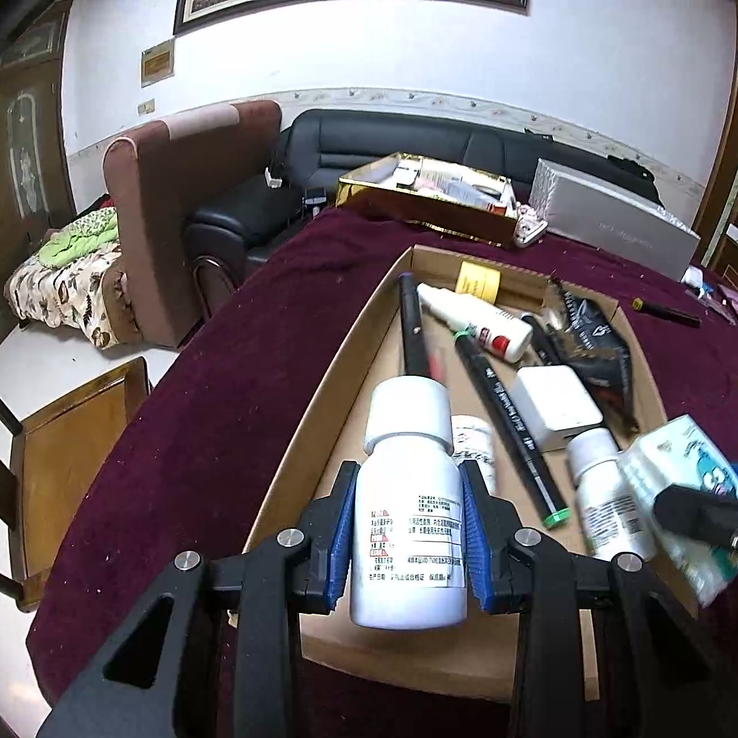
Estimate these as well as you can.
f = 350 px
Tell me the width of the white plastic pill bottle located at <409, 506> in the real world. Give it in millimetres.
30mm.
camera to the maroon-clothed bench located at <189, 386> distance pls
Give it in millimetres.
192mm.
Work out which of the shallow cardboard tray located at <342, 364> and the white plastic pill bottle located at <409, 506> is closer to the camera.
The white plastic pill bottle.
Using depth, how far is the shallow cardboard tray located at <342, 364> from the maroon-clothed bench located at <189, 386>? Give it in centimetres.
10.4cm.
